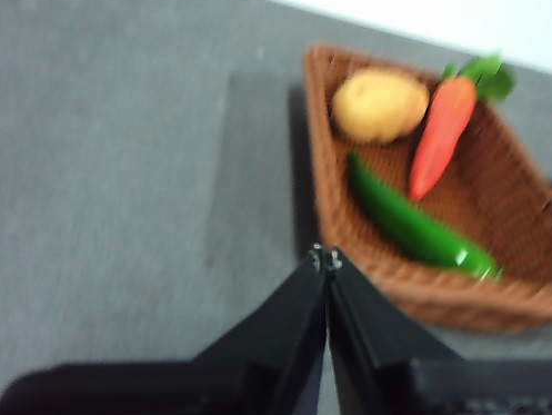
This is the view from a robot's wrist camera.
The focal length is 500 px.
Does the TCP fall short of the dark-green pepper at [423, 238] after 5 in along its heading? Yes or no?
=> yes
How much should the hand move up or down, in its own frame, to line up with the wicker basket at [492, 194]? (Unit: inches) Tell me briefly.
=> It's 4.1 in down in the gripper's frame.
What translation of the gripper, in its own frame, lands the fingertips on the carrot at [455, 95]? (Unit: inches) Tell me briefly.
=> You'd move 4.8 in right, 1.4 in down and 14.0 in forward.
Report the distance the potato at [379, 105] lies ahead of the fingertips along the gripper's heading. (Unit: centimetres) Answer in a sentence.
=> The along-axis distance from the fingertips to the potato at [379, 105] works out to 31.0 cm.
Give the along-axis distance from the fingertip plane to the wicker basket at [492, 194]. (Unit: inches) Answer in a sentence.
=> In the pointing direction, the distance still to close between the jaws and the wicker basket at [492, 194] is 11.0 in.
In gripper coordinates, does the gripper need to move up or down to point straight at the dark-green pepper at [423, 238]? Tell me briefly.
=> Go down.
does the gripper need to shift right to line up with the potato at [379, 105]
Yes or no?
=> yes
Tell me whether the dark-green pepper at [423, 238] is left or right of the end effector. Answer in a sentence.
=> In this image, the dark-green pepper at [423, 238] sits on the gripper's right.
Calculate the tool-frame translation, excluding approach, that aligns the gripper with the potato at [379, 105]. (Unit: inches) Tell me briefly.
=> Shift 1.8 in right and 1.4 in down.
